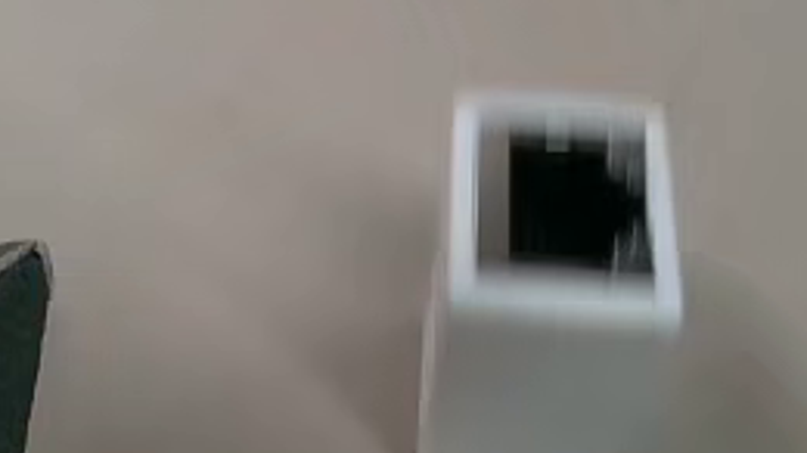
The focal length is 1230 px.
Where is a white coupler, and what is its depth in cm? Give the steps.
Position in the image: (554, 280)
Endpoints: (432, 294), (679, 310)
Size in the image = sqrt((679 - 432)^2 + (310 - 294)^2) = 248 px
Actual size ≈ 1.7 cm
Depth = focal length * actual size / size in the image = 1230 * 1.7 / 248 = 8.4 cm
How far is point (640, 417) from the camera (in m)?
0.092
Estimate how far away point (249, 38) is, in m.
0.138
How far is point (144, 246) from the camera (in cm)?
12.0
